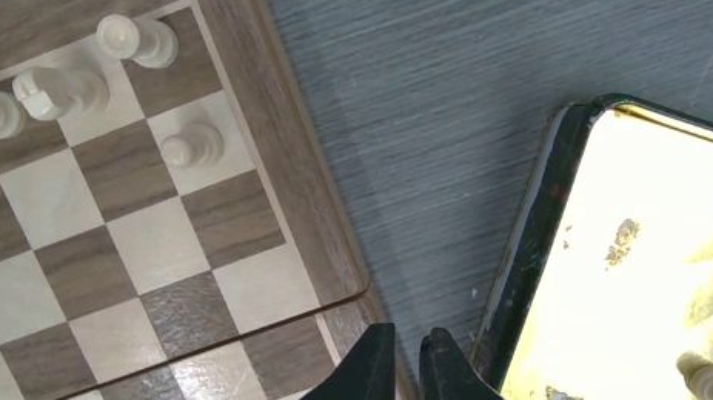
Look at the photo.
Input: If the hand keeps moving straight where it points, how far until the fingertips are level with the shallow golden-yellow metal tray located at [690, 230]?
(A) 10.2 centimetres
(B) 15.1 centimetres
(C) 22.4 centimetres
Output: A
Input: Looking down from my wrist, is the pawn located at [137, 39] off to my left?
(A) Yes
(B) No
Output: A
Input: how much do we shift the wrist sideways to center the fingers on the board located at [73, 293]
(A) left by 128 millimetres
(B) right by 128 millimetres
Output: A
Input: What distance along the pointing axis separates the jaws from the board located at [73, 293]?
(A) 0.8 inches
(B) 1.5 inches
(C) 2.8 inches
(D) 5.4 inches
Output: C
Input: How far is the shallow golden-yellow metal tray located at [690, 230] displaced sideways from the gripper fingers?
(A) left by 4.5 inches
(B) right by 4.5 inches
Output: B
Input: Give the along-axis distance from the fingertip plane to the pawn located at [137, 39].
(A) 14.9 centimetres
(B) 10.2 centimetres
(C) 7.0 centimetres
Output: B
